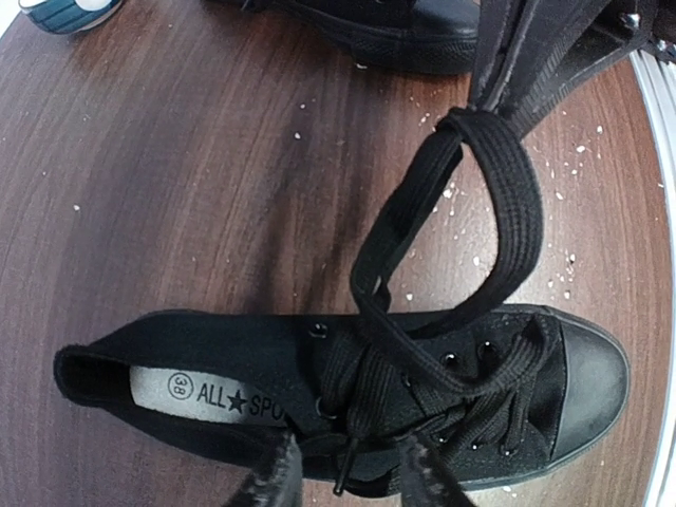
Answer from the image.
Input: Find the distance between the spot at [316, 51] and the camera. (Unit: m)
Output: 0.21m
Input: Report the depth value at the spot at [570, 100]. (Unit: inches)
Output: 8in
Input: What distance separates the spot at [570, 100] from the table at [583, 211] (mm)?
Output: 91mm
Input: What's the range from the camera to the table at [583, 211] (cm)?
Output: 19cm
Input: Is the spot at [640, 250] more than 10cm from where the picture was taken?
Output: yes
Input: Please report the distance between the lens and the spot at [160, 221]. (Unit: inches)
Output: 7in
